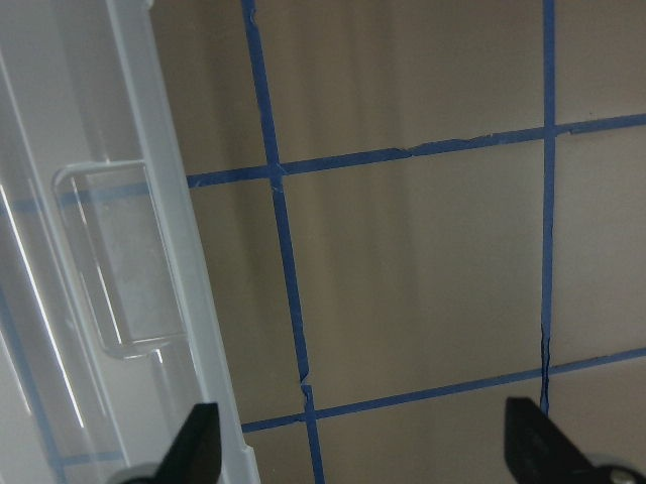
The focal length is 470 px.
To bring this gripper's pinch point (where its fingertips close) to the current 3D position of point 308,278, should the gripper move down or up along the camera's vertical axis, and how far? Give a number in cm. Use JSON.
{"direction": "up", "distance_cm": 2.5}

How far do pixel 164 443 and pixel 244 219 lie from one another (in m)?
0.23

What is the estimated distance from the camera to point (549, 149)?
0.41 m

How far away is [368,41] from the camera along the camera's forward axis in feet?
1.19

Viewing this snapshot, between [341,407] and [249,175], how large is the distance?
9.47 inches

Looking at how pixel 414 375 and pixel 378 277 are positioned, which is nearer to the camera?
pixel 378 277

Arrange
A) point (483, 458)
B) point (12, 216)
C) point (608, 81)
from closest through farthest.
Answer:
point (12, 216)
point (608, 81)
point (483, 458)

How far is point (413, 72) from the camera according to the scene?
374mm

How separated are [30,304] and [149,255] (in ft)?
0.35

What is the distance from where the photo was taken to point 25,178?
14.05 inches

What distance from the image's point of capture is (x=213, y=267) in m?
0.40

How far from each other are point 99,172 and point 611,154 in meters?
0.44

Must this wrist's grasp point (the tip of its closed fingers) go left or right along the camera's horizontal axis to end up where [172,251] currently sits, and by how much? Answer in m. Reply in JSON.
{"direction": "left", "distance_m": 0.075}

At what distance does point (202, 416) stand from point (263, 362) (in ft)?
0.99

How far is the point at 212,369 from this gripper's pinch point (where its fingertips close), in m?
0.08

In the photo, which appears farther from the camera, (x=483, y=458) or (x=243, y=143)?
(x=483, y=458)

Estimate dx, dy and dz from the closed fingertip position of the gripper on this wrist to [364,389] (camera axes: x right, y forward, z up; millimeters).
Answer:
(24, 291, -86)

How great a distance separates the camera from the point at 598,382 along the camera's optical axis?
0.49m

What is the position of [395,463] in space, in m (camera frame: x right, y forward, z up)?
(0.068, 0.481, -0.232)

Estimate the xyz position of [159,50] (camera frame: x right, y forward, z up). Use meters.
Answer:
(-0.125, 0.346, 0.140)

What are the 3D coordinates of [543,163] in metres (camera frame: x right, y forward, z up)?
(0.189, 0.410, 0.066)

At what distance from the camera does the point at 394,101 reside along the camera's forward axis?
378mm

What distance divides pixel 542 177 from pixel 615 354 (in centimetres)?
21.4

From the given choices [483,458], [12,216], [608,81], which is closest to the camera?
[12,216]

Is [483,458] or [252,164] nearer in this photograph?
[252,164]

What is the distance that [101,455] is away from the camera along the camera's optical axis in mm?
432

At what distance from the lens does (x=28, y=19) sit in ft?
1.08
